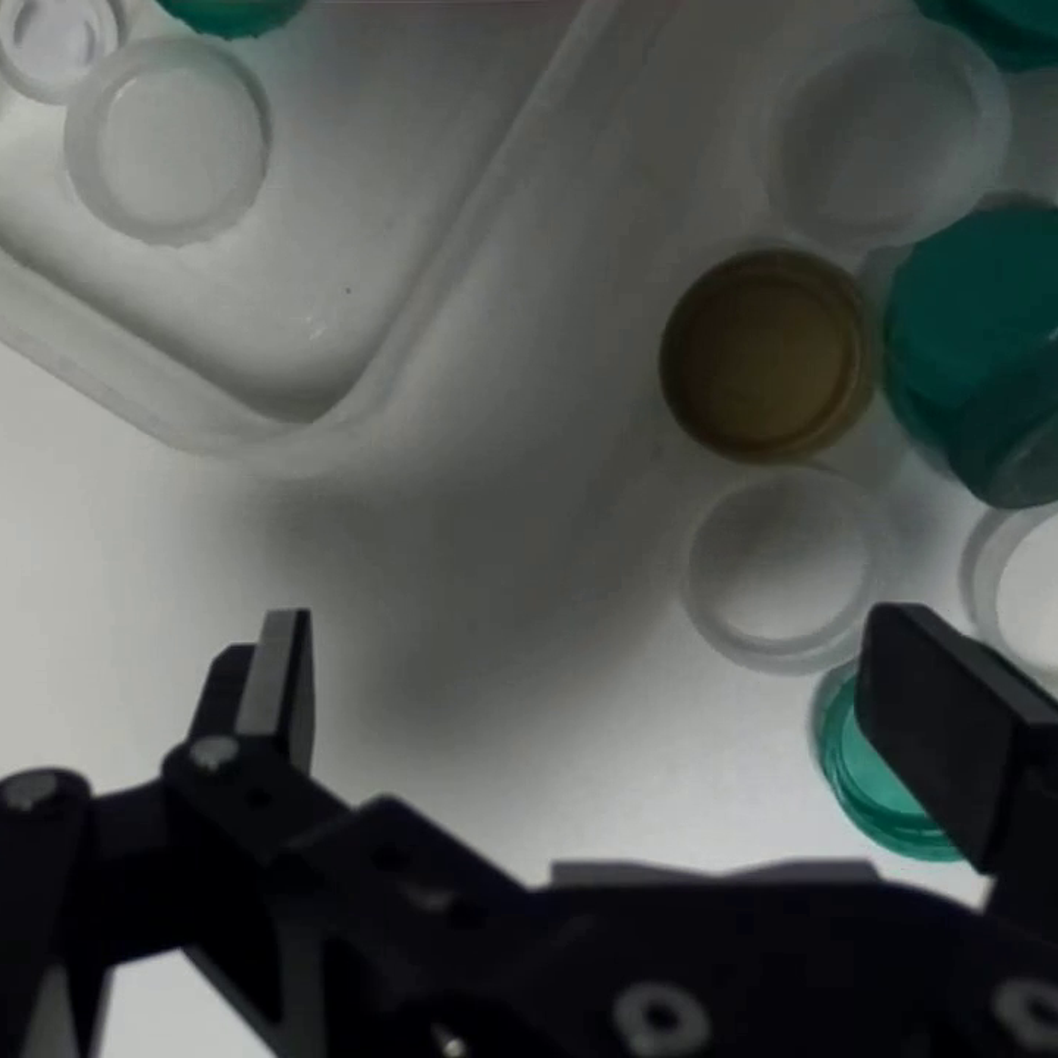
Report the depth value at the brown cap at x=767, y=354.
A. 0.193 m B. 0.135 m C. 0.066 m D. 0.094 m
A. 0.193 m
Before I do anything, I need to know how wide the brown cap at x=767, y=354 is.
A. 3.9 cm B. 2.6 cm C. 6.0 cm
A. 3.9 cm
